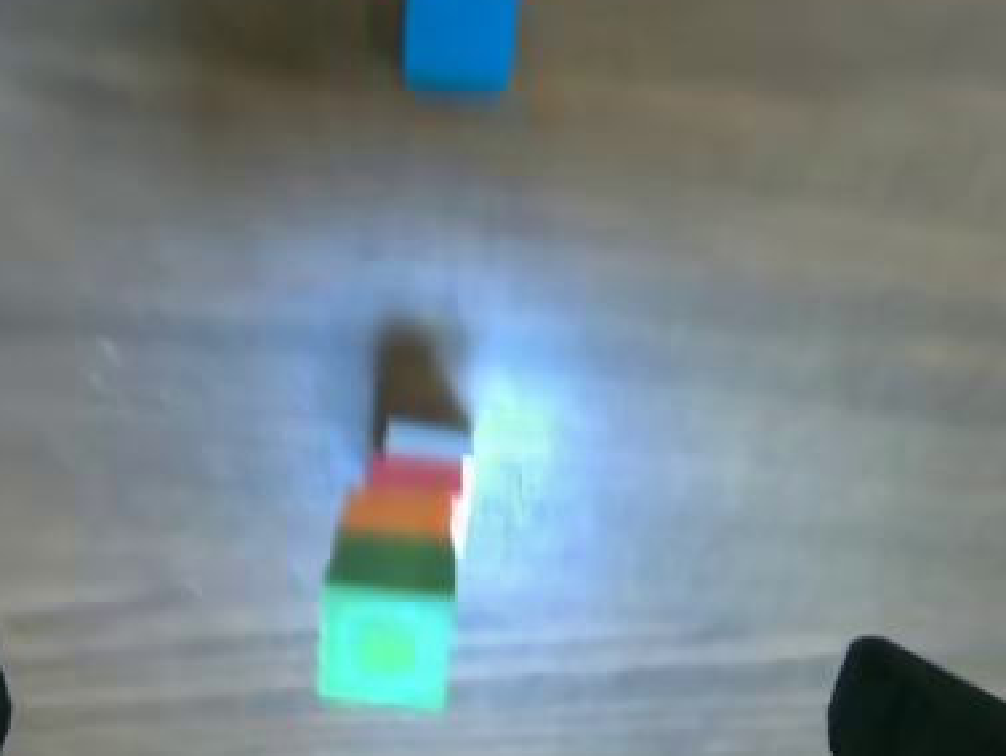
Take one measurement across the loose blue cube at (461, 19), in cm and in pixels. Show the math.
True size ≈ 2.8 cm
Opposite edges: (403, 19), (517, 19)
Size in pixels = 517 - 403 = 114 px
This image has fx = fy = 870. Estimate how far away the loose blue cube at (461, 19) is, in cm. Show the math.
Depth = focal length · true size / size in pixels = 870 · 2.8 / 114 = 21.4 cm
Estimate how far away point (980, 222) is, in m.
0.24
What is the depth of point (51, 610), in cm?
29.0
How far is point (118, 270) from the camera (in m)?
0.26
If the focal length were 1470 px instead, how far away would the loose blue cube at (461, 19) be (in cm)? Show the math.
Depth = focal length · true size / size in pixels = 1470 · 2.8 / 114 = 36.1 cm
